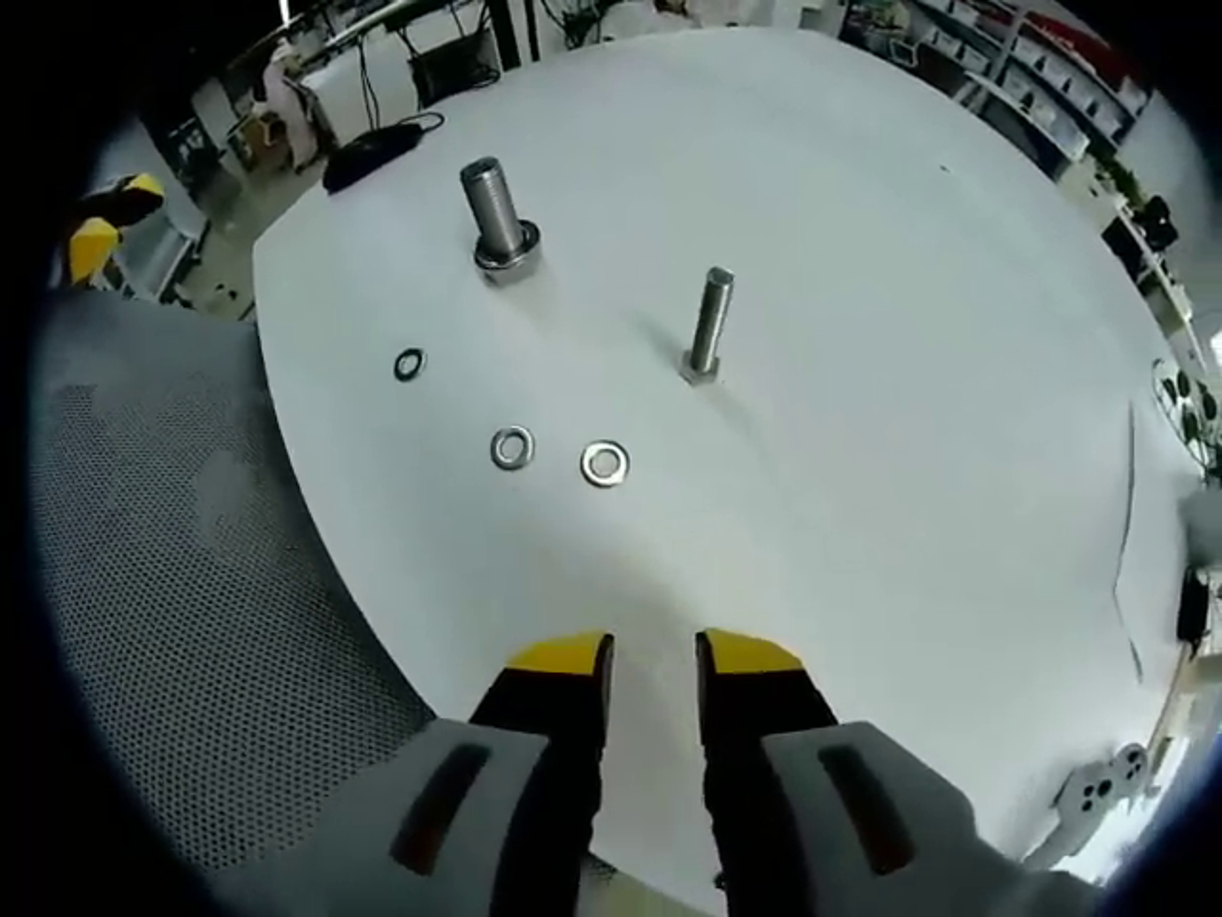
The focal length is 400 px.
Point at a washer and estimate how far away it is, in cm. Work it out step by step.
Pixel: (600, 447)
Edges: (581, 464), (629, 464)
Apparent size = 629 - 581 = 48 px
Actual size ≈ 1.9 cm
Distance from the camera = focal length * actual size / apparent size = 400 * 1.9 / 48 = 15.8 cm
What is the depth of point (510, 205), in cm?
15.7
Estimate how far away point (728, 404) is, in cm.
16.8
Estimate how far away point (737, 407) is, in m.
0.17
